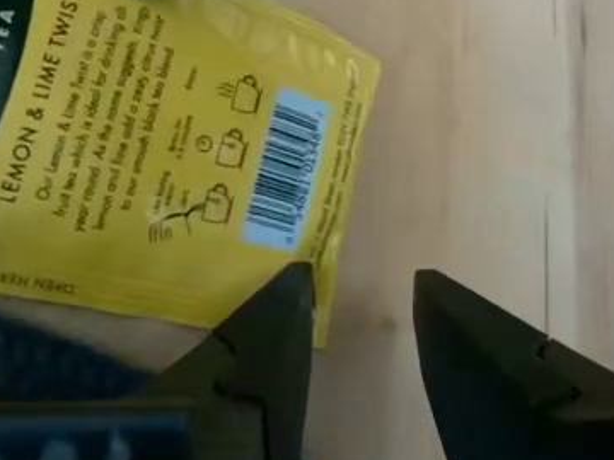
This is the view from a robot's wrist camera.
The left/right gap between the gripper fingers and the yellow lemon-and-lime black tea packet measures four centimetres left.
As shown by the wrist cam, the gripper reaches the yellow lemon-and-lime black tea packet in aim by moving up.
